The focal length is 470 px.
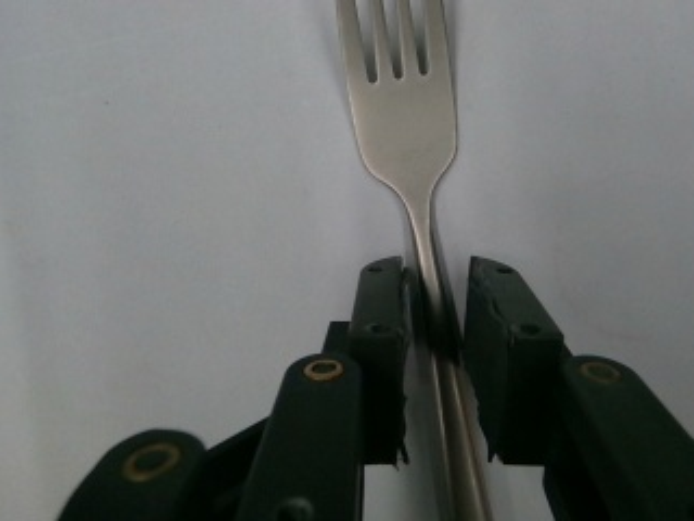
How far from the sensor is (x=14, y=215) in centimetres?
11.5

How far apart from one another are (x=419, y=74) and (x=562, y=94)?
34mm

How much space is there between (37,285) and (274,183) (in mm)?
60

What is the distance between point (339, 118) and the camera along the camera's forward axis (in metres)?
0.108

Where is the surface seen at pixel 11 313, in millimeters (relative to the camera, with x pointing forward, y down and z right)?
(115, 12, -77)

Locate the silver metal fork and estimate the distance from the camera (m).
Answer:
(406, 98), 0.103 m

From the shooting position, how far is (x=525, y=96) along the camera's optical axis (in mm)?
105

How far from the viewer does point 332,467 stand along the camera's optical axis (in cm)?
4.9

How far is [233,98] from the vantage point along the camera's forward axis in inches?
4.33

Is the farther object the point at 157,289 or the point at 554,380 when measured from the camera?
the point at 157,289

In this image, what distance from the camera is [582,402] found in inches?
2.21

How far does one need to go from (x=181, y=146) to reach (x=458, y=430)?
0.286 feet

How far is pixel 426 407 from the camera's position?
95 mm

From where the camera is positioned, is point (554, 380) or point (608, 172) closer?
point (554, 380)

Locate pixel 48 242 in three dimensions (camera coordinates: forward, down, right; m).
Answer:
(0.114, -0.004, -0.068)

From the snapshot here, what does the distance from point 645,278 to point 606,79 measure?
0.047m

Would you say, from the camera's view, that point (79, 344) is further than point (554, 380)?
Yes

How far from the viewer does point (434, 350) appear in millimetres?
94
